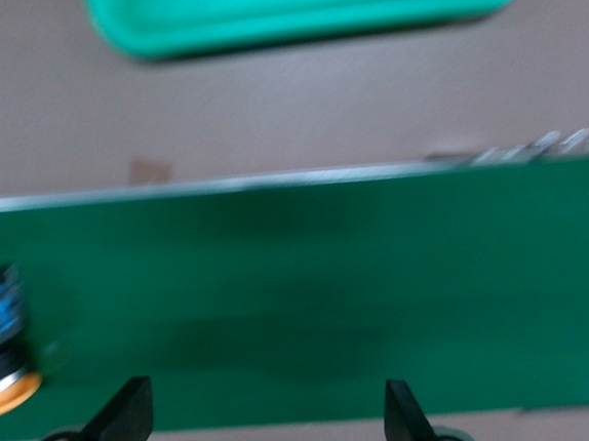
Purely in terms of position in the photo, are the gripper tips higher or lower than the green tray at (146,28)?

lower

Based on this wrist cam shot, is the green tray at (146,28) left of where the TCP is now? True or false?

true

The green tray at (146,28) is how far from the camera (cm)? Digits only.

23.5

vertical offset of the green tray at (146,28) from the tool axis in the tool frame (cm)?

up 18.0

